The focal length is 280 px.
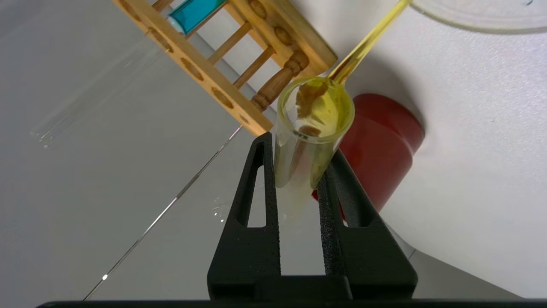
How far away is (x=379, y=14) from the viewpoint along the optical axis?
0.163 meters

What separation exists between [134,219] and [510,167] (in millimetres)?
421

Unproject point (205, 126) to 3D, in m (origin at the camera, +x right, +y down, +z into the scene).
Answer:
(-0.096, -0.038, 0.408)

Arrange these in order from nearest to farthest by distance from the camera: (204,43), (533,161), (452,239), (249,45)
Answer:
(533,161), (249,45), (452,239), (204,43)

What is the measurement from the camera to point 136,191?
38.8 cm

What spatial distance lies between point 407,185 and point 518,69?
0.208 m

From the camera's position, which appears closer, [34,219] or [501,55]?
[501,55]

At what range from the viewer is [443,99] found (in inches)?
7.14

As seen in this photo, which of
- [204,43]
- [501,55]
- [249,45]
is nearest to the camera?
[501,55]

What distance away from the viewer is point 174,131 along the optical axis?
39.7 centimetres

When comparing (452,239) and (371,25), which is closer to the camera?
(371,25)

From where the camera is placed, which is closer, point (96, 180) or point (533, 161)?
point (533, 161)

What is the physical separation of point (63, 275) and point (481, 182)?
0.498m

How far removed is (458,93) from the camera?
0.556 ft

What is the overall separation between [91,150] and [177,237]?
0.169m

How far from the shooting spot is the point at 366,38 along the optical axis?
0.178 m

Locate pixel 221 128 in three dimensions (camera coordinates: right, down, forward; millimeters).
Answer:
(-74, -35, 415)

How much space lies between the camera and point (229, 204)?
426 millimetres

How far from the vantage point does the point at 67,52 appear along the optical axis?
1.164 feet

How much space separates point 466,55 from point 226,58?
1.022 feet

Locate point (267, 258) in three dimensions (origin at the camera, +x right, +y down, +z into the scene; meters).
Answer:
(-0.001, 0.028, 0.072)

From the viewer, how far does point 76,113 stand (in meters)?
0.363

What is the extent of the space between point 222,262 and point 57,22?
42.7 centimetres
